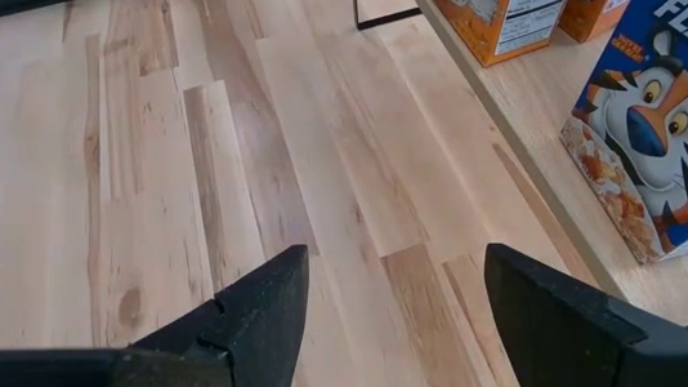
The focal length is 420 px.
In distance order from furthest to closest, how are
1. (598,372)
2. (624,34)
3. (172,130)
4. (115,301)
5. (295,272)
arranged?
(172,130), (115,301), (624,34), (295,272), (598,372)

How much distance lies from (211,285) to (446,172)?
0.220m

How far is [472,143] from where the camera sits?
0.384 meters

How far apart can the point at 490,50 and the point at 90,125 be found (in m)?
0.402

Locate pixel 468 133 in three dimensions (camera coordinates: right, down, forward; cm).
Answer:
(11.8, -5.7, 39.0)

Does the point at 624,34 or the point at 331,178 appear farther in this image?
the point at 331,178

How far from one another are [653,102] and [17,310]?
437 millimetres

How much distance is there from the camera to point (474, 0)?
8.46 inches

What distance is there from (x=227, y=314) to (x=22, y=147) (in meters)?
0.475

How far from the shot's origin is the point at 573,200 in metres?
0.185

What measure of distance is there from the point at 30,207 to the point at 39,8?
316 mm

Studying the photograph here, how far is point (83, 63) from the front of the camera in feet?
1.600

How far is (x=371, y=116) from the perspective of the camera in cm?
41.1

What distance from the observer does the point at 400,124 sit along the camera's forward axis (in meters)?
0.402

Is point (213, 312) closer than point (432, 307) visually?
Yes

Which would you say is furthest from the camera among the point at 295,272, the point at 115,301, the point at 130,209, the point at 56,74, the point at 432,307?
the point at 56,74

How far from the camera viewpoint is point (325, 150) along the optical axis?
15.55 inches

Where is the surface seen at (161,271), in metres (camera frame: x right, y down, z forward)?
(-0.149, 0.064, 0.348)

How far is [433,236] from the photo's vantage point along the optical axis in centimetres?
34.1

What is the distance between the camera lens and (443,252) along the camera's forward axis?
13.13 inches

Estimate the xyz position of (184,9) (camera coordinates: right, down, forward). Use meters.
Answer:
(-0.197, -0.228, 0.523)

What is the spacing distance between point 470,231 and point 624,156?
0.187 m

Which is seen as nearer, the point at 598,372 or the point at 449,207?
the point at 598,372
